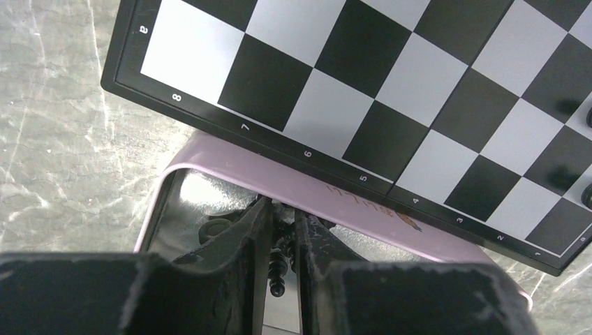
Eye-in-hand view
Is the gripper pointing at the chequered board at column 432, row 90 tightly enough, meaning within 4 cm? (Y/N)

N

How much approach distance remains between the fingertips and the chequered board in centimeters? No need to be exact.

4

